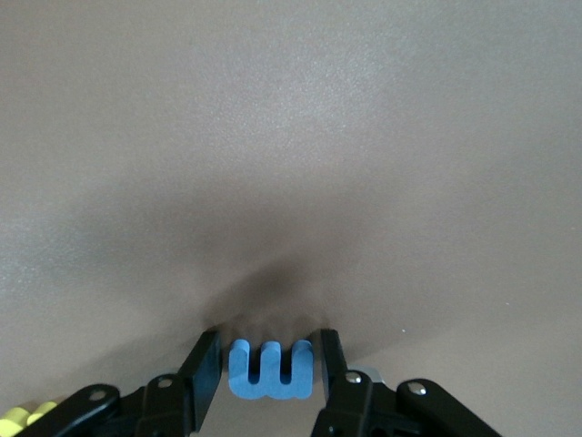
### Find the depth of the blue letter at <270, 370>. Report lengths in m.
0.15 m.

### Please estimate how far the blue letter at <270, 370> lies from the point at <300, 124>. Report lengths in m.
0.10 m.

### Is the point at <300, 124> more distant from the camera than 0.3 m?
No.

### Could you estimate how far the point at <138, 365> is from the camera? Report lengths in m.
0.15 m.

### What's the 3D distance the point at <105, 315> to the point at <129, 218>? Report lengths in m.
0.04 m.

### Tell me the distance from the viewpoint to the point at <64, 233>. Report lengths in m.
0.14 m.

